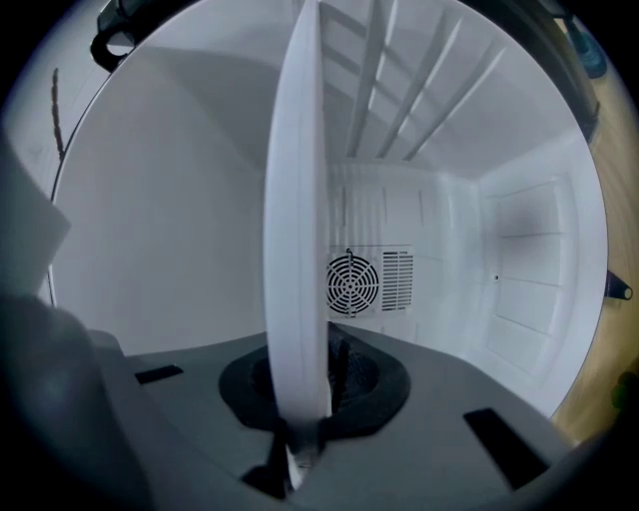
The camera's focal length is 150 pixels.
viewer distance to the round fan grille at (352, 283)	7.9 in
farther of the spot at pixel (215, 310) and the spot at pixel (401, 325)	The spot at pixel (401, 325)
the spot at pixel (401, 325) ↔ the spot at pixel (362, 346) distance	7.2 in
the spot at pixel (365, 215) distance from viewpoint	7.8 in
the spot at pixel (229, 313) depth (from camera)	6.1 in
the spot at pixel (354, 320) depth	8.1 in
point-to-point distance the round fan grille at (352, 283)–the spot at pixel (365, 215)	3.8 in
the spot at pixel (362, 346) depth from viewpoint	2.8 in
